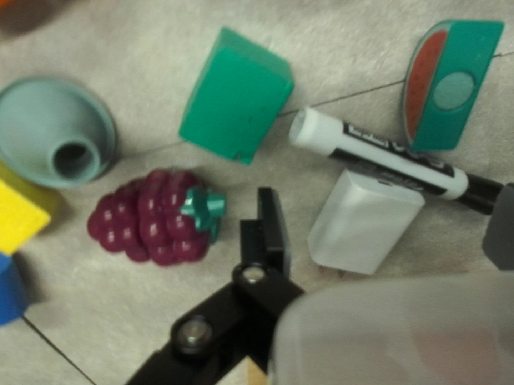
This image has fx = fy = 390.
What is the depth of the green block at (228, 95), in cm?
14.8
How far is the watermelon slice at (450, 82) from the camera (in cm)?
15.5
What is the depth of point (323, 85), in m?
0.176
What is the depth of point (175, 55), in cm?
16.7
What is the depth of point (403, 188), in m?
0.192
